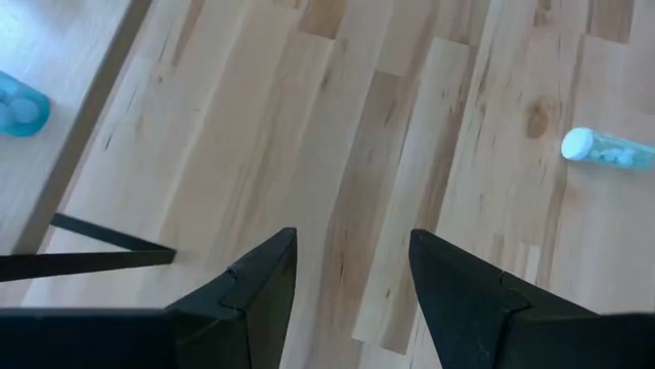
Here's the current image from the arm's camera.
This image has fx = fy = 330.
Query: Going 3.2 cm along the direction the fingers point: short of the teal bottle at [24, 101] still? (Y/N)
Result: Y.
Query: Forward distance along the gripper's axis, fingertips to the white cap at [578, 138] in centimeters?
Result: About 17.3 cm along the axis.
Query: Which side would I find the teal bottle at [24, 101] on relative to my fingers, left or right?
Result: Left, judging by the image.
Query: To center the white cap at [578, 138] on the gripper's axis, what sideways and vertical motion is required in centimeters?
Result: Move 19.5 cm right and 0.0 cm up to align with the white cap at [578, 138].
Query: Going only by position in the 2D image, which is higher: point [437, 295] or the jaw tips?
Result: The jaw tips are higher in the 2D image.
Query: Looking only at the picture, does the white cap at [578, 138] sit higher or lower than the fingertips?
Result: In the picture, the white cap at [578, 138] appears higher than the fingertips.
